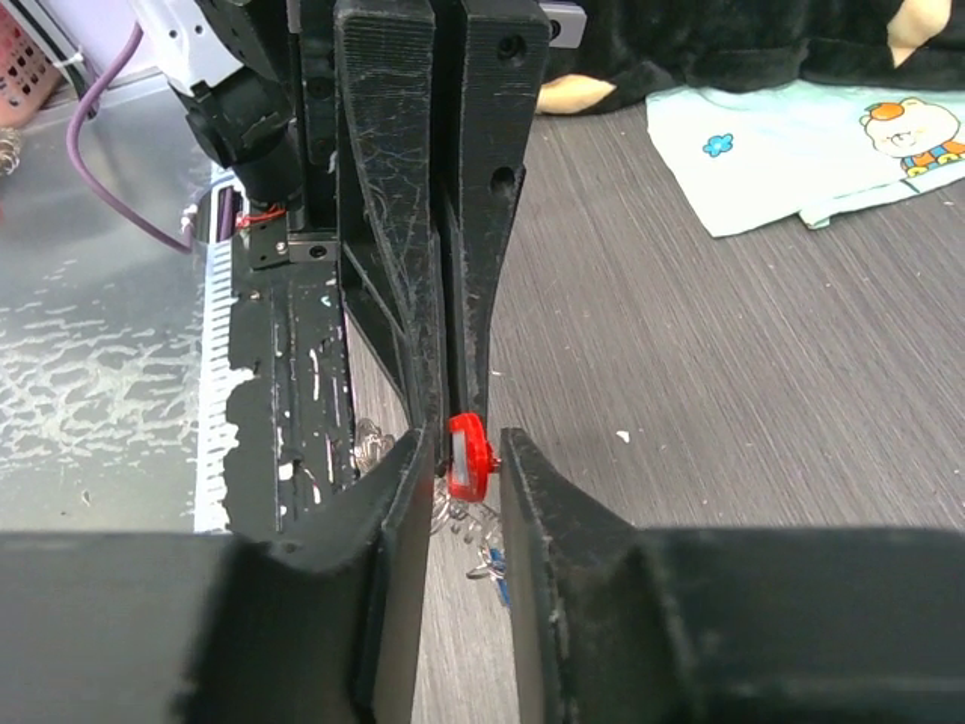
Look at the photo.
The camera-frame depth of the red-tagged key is fifteen centimetres.
